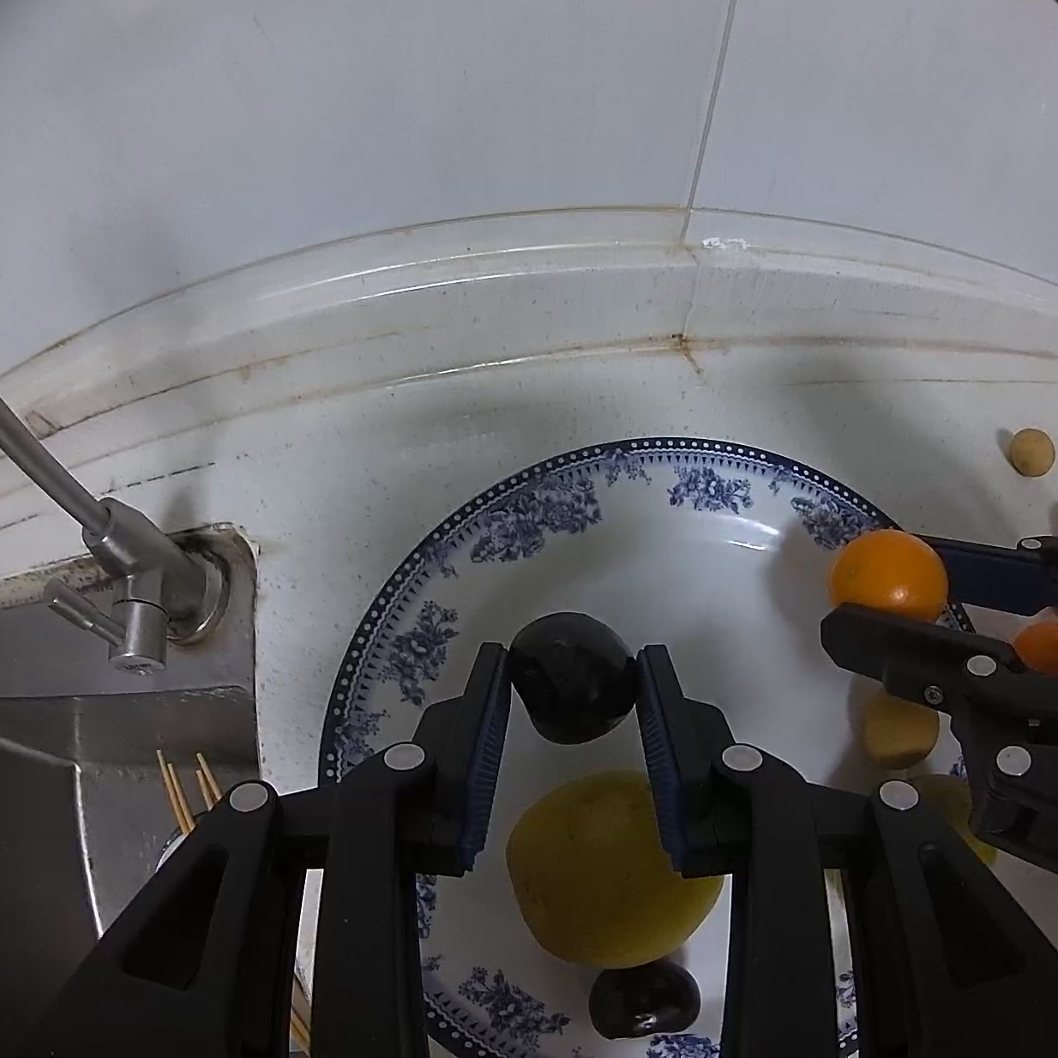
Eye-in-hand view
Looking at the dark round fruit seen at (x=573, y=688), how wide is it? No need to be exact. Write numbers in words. Three centimetres
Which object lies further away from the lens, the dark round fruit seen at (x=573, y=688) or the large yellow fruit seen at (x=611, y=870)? The dark round fruit
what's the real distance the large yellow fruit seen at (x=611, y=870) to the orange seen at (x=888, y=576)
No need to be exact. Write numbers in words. Ten centimetres
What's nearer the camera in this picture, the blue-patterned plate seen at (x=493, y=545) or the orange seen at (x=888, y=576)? The orange
